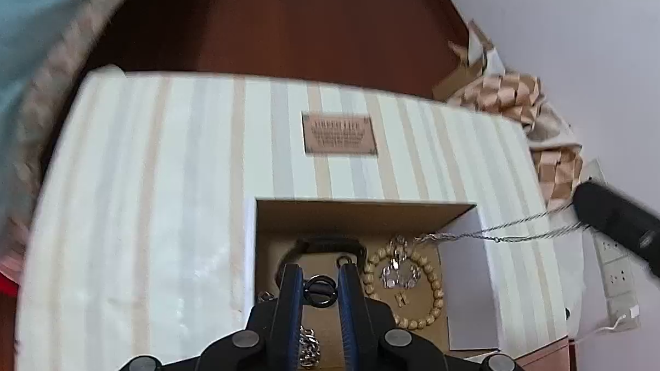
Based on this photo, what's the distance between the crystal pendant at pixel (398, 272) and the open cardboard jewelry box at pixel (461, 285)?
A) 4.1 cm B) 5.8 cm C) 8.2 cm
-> B
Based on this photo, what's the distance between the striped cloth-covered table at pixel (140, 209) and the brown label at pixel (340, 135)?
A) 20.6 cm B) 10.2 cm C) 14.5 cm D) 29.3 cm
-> A
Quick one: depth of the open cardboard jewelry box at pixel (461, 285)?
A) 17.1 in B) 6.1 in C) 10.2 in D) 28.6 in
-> C
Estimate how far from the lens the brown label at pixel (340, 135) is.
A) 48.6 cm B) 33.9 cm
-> B
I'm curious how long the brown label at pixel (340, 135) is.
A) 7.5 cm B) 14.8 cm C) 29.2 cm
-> A
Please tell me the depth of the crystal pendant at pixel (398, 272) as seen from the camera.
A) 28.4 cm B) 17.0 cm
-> A
